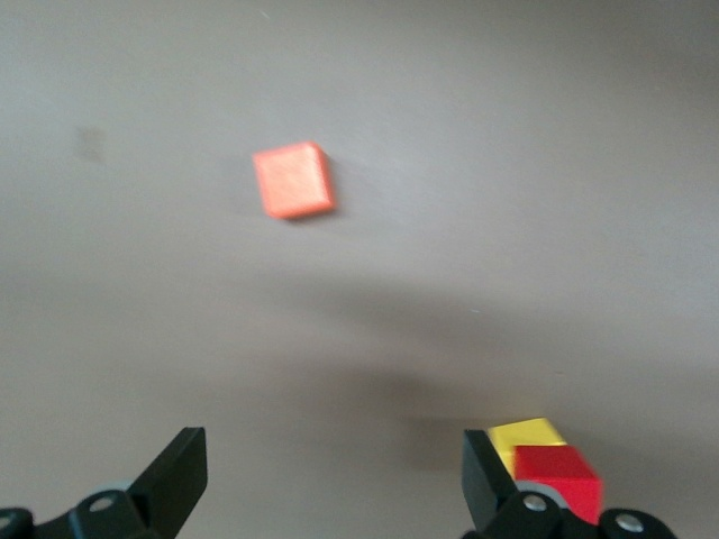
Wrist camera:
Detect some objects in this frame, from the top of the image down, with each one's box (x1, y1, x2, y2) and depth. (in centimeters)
orange cube: [253, 141, 336, 219], 33.8 cm
yellow cube: [488, 418, 566, 478], 38.0 cm
red cube: [515, 446, 602, 524], 32.3 cm

